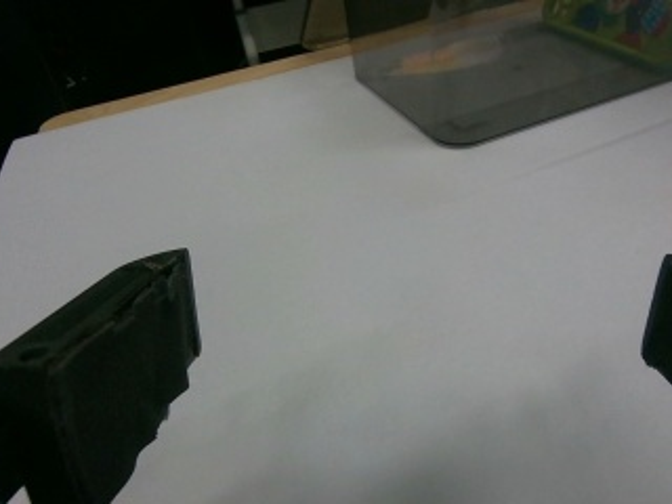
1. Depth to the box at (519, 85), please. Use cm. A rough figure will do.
26 cm
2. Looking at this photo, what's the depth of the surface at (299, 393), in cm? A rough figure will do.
17 cm
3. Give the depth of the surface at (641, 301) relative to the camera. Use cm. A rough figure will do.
17 cm
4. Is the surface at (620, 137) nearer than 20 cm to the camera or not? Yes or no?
no
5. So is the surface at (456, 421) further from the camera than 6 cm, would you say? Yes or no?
yes
